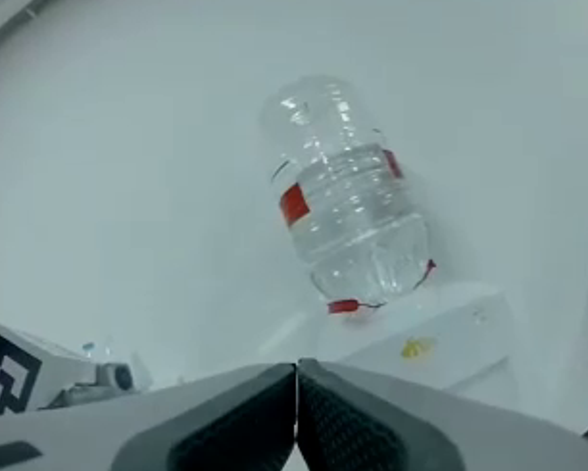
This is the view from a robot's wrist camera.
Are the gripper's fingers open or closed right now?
They're closed.
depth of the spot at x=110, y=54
about 35.7 inches
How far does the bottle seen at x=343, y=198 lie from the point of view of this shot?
about 18.1 inches
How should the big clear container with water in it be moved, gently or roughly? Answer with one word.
Gently
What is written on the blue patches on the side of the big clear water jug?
The patches are red, not blue.
